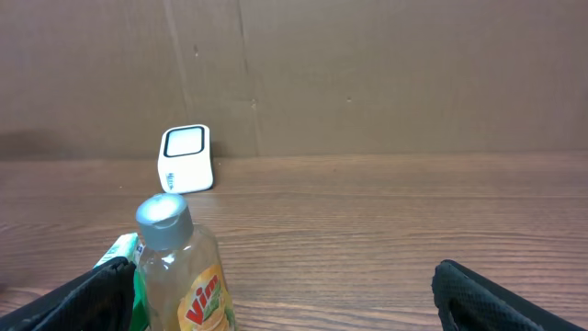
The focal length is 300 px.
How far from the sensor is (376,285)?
31.7cm

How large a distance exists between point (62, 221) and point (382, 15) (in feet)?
2.08

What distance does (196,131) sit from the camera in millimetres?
573

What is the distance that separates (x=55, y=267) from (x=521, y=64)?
778 millimetres

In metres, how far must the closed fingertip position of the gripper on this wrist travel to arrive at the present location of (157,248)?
0.12

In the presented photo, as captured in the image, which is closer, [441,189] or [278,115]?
[441,189]

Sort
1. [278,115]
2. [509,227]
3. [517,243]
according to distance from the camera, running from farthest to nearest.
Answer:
[278,115], [509,227], [517,243]

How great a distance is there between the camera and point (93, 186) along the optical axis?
0.59 metres

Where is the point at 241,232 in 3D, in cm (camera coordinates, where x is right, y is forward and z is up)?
(-7.1, 42.0, -9.6)

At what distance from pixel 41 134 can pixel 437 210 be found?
35.40 inches

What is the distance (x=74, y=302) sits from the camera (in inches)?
2.72

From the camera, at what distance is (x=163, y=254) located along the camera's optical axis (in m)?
0.18

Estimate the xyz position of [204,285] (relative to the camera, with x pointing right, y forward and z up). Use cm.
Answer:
(-5.9, 20.0, -8.2)

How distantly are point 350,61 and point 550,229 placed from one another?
0.39 metres

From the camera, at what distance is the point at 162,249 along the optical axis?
7.20 inches

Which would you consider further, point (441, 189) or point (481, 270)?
point (441, 189)

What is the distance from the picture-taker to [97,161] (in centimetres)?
71.0

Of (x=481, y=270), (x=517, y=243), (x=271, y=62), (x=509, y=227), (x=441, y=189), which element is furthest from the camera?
(x=271, y=62)

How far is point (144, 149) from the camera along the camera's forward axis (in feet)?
2.31

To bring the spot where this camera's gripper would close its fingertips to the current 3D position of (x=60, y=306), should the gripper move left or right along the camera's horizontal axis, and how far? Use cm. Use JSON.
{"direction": "left", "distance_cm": 5.1}

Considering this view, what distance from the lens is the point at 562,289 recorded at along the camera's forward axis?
11.57 inches

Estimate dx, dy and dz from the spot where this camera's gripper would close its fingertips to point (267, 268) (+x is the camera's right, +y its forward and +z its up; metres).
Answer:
(-0.028, 0.258, -0.088)

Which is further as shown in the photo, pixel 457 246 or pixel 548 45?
pixel 548 45

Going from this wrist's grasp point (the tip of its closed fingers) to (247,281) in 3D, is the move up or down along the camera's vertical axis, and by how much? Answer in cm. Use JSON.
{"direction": "down", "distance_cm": 9.8}

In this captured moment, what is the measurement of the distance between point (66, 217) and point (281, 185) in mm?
362

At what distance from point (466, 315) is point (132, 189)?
593 mm

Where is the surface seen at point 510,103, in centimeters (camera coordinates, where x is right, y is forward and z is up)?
(40.0, 53.9, 11.1)
